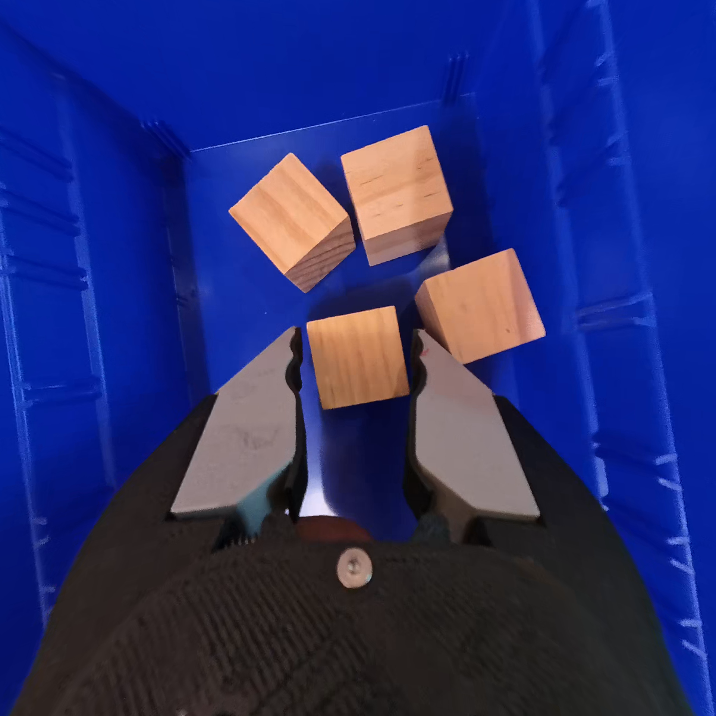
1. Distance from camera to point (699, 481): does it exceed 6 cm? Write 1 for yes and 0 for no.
1
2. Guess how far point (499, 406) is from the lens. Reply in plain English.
The camera is 8.8 cm from point (499, 406).
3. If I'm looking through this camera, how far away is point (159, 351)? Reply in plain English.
It's roughly 15.9 cm from the lens.
